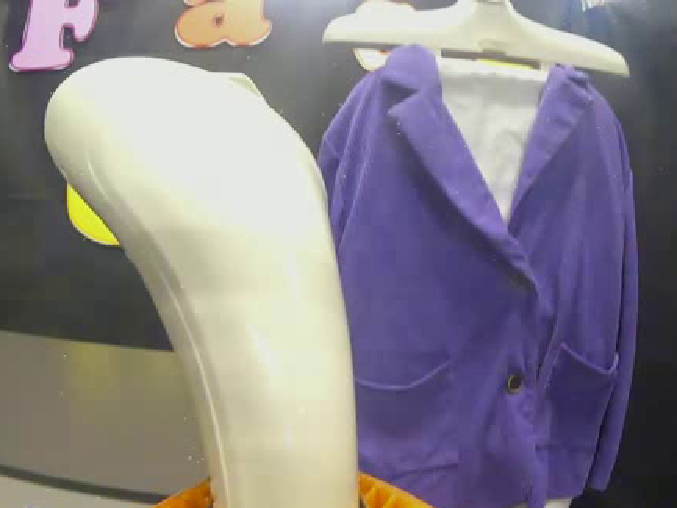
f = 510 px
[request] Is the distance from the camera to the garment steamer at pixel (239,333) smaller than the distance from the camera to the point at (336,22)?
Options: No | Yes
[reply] Yes
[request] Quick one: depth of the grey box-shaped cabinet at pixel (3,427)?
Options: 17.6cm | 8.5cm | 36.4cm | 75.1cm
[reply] 36.4cm
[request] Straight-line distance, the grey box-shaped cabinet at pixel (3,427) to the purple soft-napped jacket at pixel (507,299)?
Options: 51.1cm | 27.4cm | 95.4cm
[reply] 51.1cm
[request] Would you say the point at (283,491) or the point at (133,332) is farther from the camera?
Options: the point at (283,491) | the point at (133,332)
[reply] the point at (133,332)
